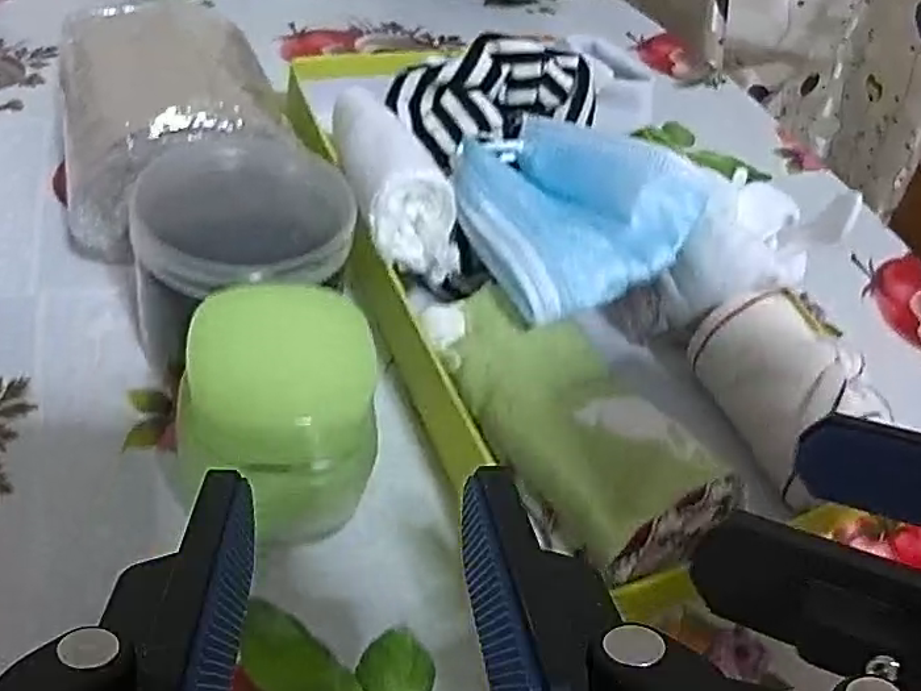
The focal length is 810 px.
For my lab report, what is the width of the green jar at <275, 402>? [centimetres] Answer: Just about 5 cm.
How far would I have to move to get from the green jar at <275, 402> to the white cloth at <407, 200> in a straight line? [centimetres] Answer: 9 cm
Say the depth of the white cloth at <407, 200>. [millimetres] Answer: Looks like 257 mm.
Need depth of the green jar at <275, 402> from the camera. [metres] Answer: I'd estimate 0.19 m.
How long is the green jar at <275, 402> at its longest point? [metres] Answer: Around 0.07 m long.
